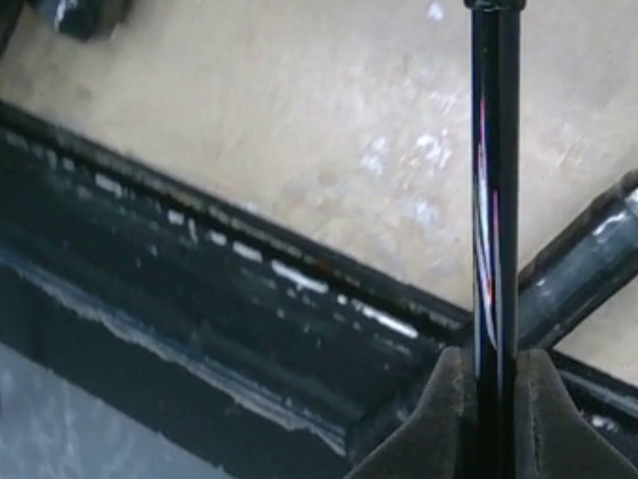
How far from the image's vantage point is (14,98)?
15.27 inches

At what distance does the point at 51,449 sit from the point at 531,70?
321mm

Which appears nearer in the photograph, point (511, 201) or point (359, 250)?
point (511, 201)

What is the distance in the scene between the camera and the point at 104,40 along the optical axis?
348 millimetres

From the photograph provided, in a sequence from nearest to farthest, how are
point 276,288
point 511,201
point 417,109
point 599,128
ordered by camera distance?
point 511,201 → point 599,128 → point 417,109 → point 276,288

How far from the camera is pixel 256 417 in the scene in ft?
1.173

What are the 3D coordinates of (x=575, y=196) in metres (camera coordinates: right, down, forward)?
(0.083, -0.014, 0.255)

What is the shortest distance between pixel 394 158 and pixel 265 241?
70 mm

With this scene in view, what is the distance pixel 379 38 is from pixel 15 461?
31.8 cm

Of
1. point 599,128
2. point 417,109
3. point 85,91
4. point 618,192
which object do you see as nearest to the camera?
point 618,192

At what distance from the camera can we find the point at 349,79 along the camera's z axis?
290mm

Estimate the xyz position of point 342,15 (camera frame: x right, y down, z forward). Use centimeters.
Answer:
(0.9, -7.5, 28.4)

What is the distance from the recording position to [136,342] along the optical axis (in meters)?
0.384

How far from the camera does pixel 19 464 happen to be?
468mm

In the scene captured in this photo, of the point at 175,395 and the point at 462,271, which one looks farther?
the point at 175,395

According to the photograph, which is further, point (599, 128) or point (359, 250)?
point (359, 250)

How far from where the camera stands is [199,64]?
0.325 meters

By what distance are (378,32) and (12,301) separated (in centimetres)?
23.7

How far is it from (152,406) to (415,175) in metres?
0.179

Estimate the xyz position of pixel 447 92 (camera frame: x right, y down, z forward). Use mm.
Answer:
(43, -48, 270)

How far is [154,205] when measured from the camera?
358 millimetres

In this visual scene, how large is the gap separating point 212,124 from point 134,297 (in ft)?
0.305

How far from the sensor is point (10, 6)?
1.114 feet
